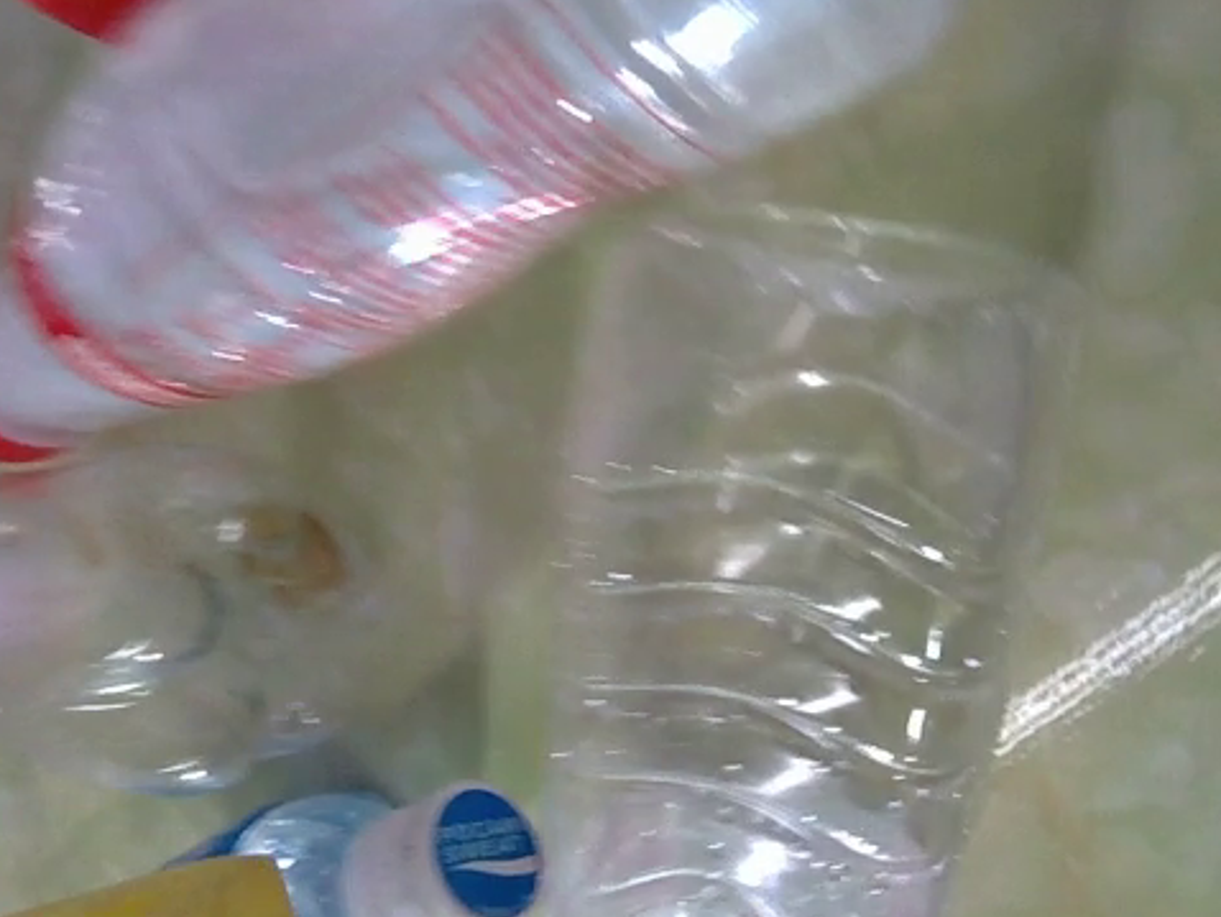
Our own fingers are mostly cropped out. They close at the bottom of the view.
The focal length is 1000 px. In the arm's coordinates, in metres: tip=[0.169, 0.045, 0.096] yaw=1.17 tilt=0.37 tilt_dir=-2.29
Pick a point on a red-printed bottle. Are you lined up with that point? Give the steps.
Red-printed bottle: pixel (366, 106)
Going straight down, the gripper lands at: (931, 567)
Offset right in the image ~ -0.057 m
Offset up in the image ~ 0.073 m
Image right, in the arm's axes = (cos(yaw), sin(yaw)) = (cos(1.17), sin(1.17)) = (0.390, 0.921)
Image up, in the arm's axes = (-sin(yaw), cos(yaw)) = (-0.921, 0.390)
Move = offset right * image right + offset up * image up = -0.057 * (0.390, 0.921) + 0.073 * (-0.921, 0.390) = (-0.089, -0.024) m
Target = tip + move = (0.169, 0.045) + (-0.089, -0.024) = (0.080, 0.021) m
Length of the move = sqrt((-0.089)**2 + (-0.024)**2) = 0.092 m
Lined up (within 0.02 m)? 0.092 >= 0.02, so no
